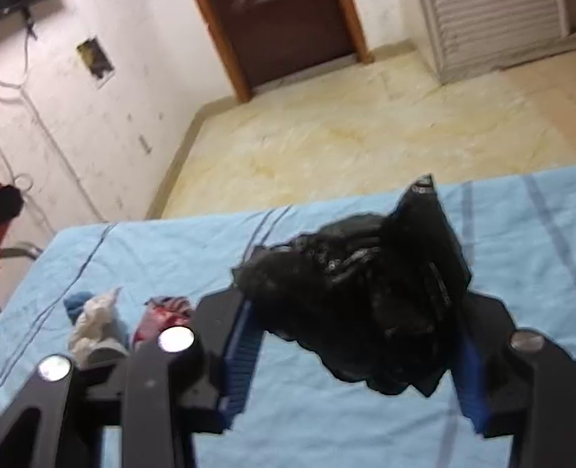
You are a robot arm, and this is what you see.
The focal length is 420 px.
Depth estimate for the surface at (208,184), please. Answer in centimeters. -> 206.1
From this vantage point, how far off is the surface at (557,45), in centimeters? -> 168.0
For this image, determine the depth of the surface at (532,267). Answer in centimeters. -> 21.6
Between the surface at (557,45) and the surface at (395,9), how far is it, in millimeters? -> 1005
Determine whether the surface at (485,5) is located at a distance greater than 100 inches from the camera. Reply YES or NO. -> NO
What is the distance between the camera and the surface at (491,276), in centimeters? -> 22.6
